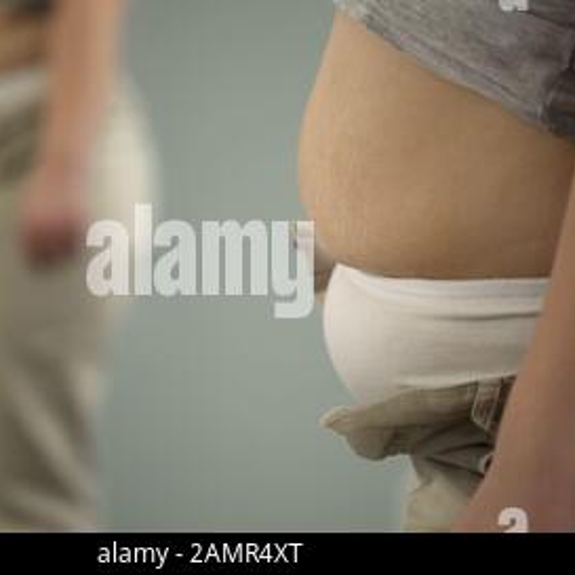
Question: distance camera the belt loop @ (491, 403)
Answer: The belt loop @ (491, 403) sits about 144 centimeters away.

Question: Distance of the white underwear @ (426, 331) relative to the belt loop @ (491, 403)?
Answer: About 8 centimeters apart.

